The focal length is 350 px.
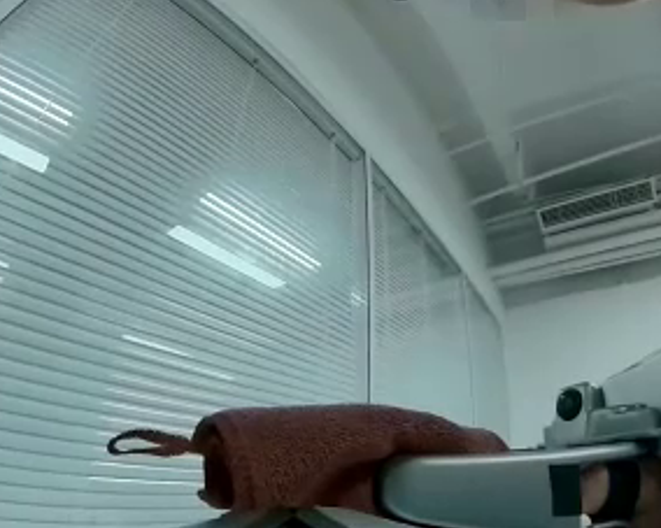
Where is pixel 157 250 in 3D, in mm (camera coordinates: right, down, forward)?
(-287, -31, 553)

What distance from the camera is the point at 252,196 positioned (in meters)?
0.775

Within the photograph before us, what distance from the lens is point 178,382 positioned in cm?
50.0

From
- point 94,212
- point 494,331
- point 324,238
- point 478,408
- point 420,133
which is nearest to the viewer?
point 94,212

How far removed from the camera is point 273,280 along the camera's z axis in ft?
2.434

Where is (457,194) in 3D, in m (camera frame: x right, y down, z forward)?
(0.837, -0.478, 2.333)

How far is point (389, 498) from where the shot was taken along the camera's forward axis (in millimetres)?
109

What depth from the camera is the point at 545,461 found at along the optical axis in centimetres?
9.7

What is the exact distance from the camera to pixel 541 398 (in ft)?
7.447

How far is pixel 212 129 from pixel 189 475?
0.695 m

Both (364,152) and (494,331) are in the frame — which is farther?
(494,331)

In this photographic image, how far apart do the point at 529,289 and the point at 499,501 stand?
3227 mm

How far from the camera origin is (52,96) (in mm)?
475

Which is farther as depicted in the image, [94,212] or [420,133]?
[420,133]

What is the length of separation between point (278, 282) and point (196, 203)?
0.768 feet

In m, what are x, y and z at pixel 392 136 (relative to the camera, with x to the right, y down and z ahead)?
(0.273, -0.572, 1.573)

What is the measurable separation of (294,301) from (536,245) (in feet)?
8.926

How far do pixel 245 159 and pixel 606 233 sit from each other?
8.553 feet

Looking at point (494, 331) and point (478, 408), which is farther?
point (494, 331)

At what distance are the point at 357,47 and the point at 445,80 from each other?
30.34 inches

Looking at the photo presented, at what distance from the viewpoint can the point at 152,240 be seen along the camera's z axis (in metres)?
0.551

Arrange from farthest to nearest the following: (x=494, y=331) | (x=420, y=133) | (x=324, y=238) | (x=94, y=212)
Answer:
(x=494, y=331) > (x=420, y=133) > (x=324, y=238) > (x=94, y=212)

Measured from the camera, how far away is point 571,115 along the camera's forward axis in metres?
2.074
